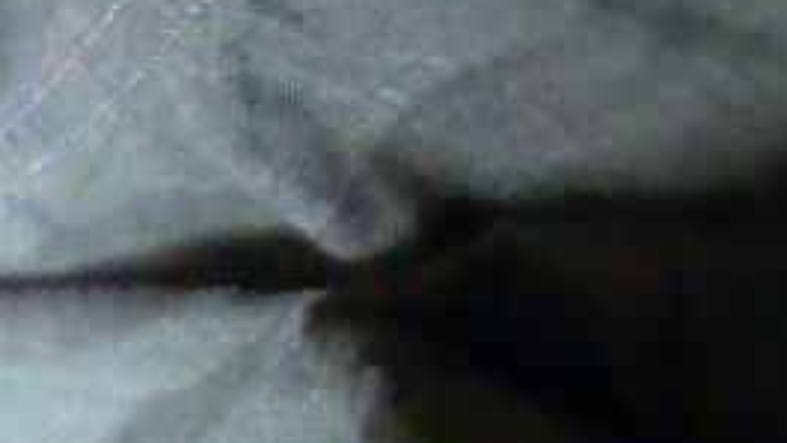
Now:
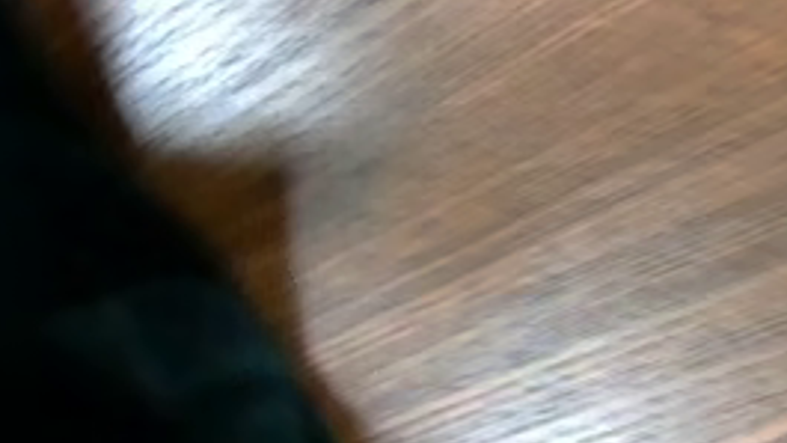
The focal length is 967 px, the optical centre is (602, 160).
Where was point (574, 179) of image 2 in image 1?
out of view
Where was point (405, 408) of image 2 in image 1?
out of view
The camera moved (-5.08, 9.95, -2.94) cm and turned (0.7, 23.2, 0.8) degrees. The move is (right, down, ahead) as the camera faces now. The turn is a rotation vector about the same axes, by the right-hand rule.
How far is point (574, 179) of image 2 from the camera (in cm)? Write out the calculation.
Same point in image 1: out of view, so can't triangulate
Depth by eye ≈ 15.6 cm
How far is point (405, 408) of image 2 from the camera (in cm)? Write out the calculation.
Same point in image 1: out of view, so can't triangulate
Depth by eye ≈ 18.1 cm
